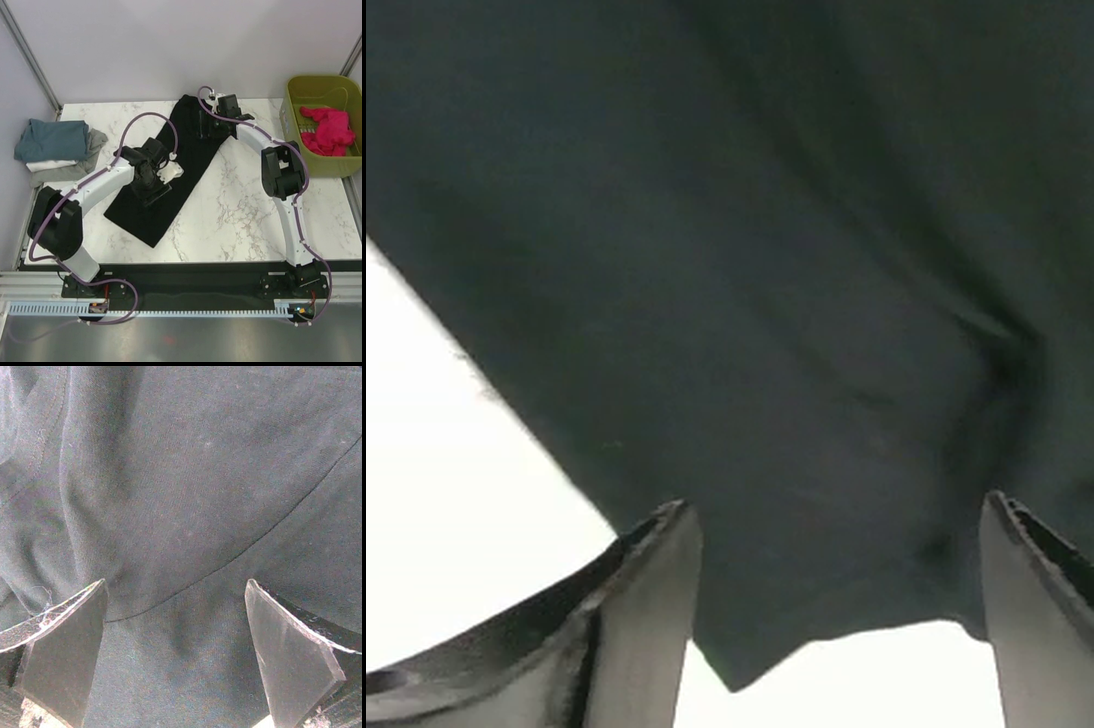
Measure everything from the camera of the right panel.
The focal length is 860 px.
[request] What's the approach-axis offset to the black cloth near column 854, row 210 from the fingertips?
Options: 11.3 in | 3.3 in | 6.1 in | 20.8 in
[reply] 3.3 in
